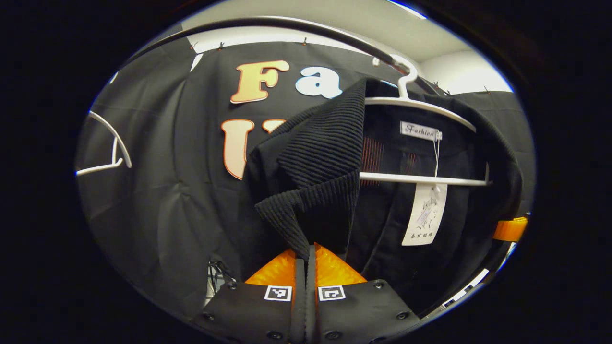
Looking through the camera, the paper tag located at (424, 215) is about 0.136 m away.
The black knitted cardigan located at (316, 158) sits 0.116 m from the camera.
In this image, the depth of pixel (414, 166) is roughly 0.143 m.
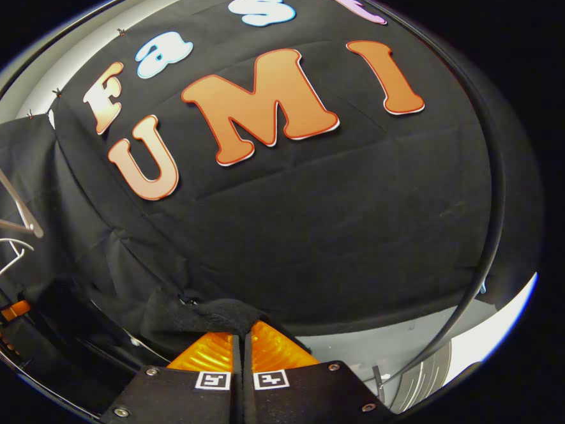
Looking through the camera, pixel (382, 242) is about 0.649 m away.
Pixel (338, 277) sits 0.747 m from the camera.
In this image, the depth of pixel (201, 260) is roughly 0.783 m.
